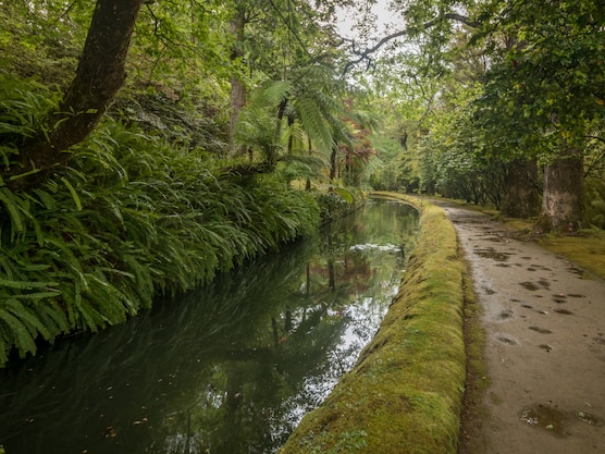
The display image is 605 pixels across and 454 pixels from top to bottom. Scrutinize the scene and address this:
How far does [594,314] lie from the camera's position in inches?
126

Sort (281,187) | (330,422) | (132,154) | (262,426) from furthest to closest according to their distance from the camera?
(281,187) → (132,154) → (262,426) → (330,422)

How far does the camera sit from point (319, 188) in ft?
41.7

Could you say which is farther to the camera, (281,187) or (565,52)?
(281,187)

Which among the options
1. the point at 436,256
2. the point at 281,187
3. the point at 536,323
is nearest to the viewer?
the point at 536,323

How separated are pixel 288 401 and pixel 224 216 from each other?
3.54 m

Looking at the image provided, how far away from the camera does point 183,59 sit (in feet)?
13.1

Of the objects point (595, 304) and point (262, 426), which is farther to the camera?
point (595, 304)

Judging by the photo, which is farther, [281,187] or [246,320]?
[281,187]

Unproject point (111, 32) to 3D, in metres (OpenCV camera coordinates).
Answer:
(-1.10, -1.12, 2.00)

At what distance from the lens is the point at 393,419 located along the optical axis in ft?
5.27

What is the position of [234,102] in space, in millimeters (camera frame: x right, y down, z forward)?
(-1468, -2668, 7594)

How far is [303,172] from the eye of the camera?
7469 mm

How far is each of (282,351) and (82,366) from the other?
5.47 ft

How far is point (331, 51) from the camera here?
259 inches

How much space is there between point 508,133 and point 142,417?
143 inches

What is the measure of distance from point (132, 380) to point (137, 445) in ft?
2.45

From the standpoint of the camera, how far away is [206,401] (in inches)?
97.9

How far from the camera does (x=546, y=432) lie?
1668mm

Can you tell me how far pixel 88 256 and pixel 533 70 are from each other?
3892 mm

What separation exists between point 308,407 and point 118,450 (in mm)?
1208

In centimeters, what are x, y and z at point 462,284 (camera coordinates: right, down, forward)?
(185, 66, 416)

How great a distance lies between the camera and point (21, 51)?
4.90 meters
